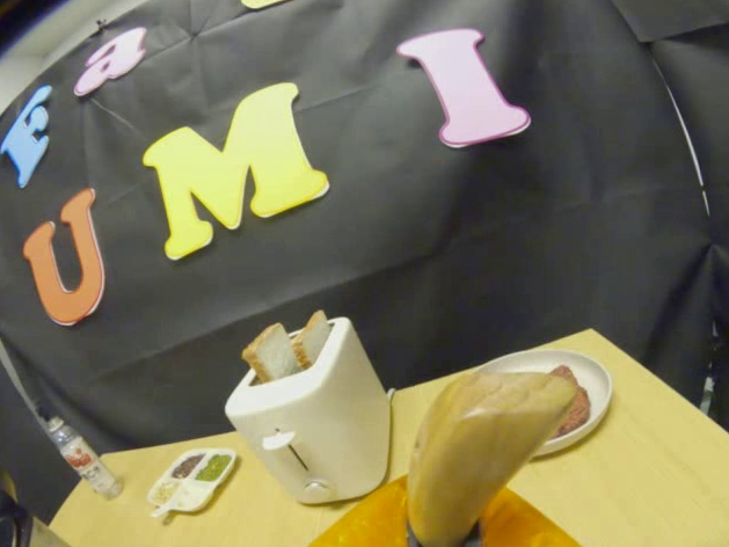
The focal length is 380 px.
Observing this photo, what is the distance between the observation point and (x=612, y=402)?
1.036ft

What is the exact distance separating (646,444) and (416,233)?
0.502m

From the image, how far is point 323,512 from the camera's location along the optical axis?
0.325 metres

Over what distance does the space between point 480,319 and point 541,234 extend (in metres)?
0.209

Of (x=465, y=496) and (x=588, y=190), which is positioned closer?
(x=465, y=496)

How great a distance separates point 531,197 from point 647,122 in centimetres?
35.9

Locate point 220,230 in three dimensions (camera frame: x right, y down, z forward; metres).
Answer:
(-0.275, -0.101, 0.669)

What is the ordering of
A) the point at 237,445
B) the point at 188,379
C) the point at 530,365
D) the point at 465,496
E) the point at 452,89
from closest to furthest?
1. the point at 465,496
2. the point at 530,365
3. the point at 237,445
4. the point at 452,89
5. the point at 188,379

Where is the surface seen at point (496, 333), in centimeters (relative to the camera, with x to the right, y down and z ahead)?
(24.0, 12.1, 64.0)

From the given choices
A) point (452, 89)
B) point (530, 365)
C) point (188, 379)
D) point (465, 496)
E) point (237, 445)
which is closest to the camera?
point (465, 496)

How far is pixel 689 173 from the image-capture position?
549 mm

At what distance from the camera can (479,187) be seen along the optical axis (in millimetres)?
616

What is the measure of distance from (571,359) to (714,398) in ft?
2.233

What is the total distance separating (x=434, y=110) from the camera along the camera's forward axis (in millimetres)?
614

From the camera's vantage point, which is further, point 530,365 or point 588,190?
point 588,190

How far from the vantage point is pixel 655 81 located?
0.533 meters

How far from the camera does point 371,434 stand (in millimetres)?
367

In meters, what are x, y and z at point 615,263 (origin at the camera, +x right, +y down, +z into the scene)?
(0.476, -0.040, 0.600)

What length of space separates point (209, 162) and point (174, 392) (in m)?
0.533

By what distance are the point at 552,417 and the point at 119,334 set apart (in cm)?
87.0

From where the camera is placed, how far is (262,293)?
66.8cm

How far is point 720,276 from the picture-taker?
537mm

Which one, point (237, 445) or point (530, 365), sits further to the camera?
point (237, 445)
